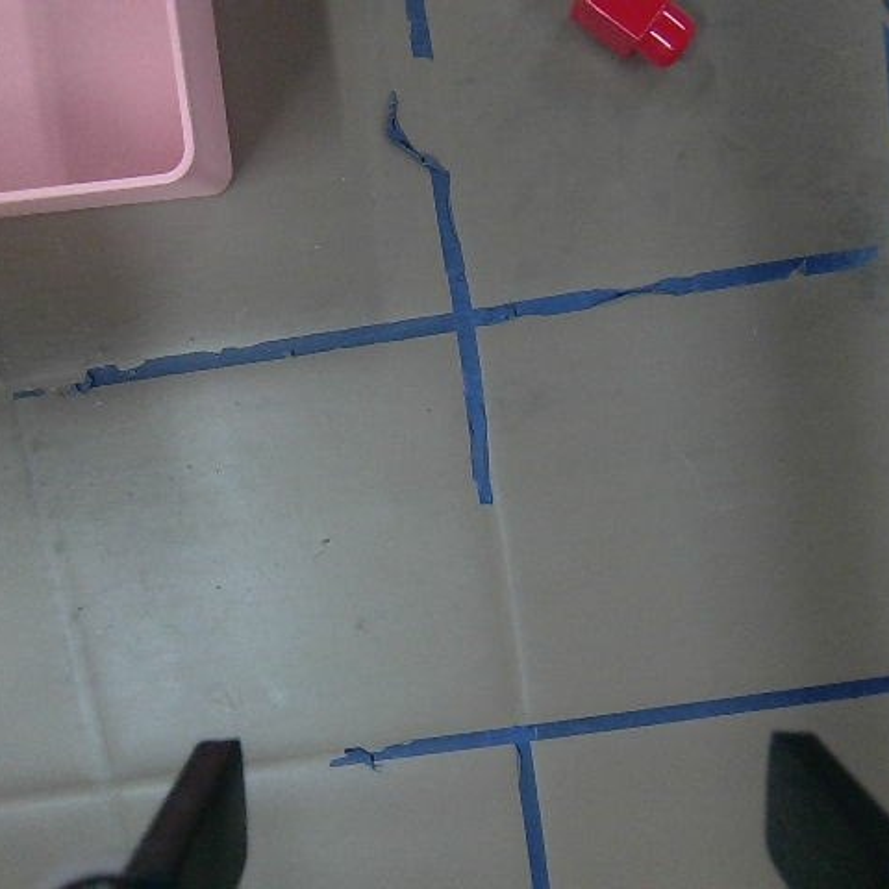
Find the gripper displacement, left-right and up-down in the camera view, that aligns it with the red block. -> Right by 9.3 cm, then up by 23.4 cm.
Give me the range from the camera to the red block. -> Approximately 41.1 cm.
